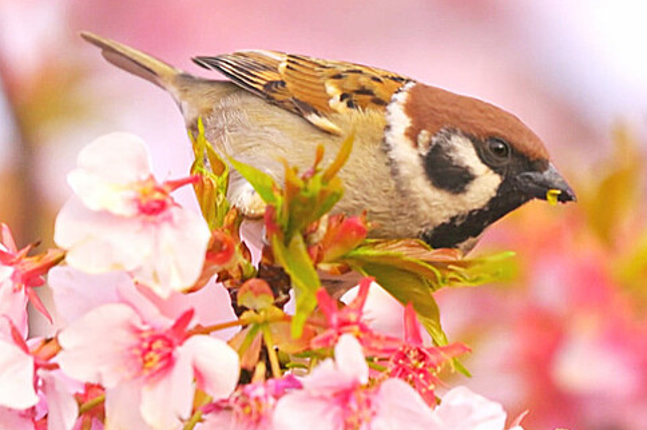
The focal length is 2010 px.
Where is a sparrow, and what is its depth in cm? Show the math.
Pixel: (386, 124)
Endpoints: (83, 34), (574, 196)
Apparent size = √((574 - 83)² + (196 - 34)²) = 517 px
True size ≈ 14.3 cm
Distance from the camera = focal length × true size / apparent size = 2010 × 14.3 / 517 = 55.6 cm
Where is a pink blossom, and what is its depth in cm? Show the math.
Pixel: (147, 363)
Endpoints: (59, 337), (231, 389)
Apparent size = √((231 - 59)² + (389 - 337)²) = 180 px
True size ≈ 4.0 cm
Distance from the camera = focal length × true size / apparent size = 2010 × 4.0 / 180 = 44.7 cm
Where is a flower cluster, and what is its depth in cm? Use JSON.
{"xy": [215, 394], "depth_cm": 43.8}
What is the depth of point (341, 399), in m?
0.436
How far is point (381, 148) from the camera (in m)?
0.559
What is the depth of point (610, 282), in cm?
80.9
